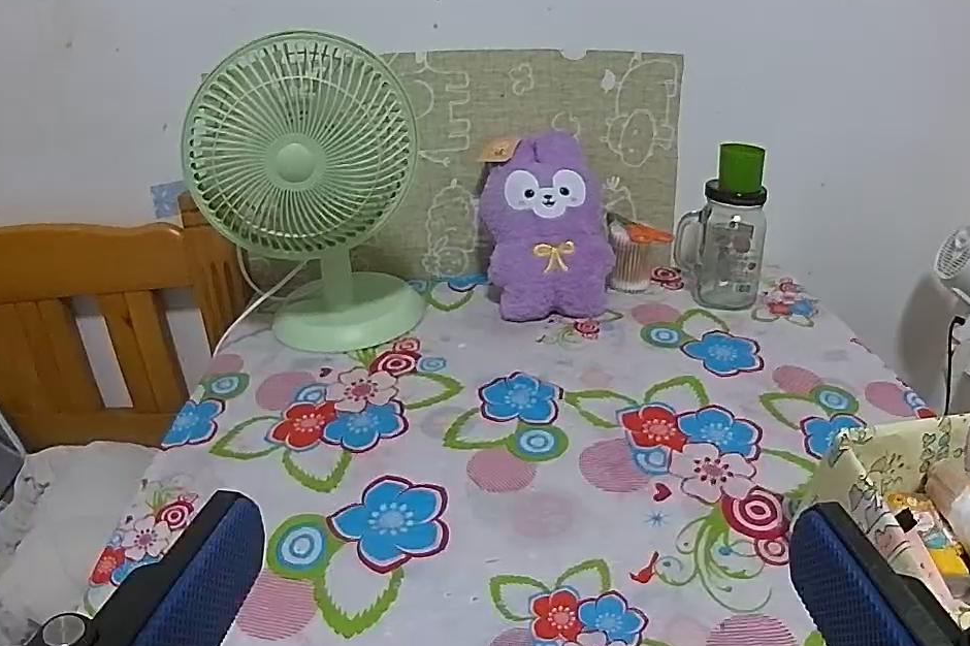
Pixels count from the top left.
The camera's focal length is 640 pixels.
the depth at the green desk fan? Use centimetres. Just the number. 53.1
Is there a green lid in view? yes
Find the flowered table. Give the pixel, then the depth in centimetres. <517, 504>, 43.8 cm
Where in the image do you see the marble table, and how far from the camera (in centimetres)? can't see any marble table
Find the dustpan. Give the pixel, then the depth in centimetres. no dustpan in view
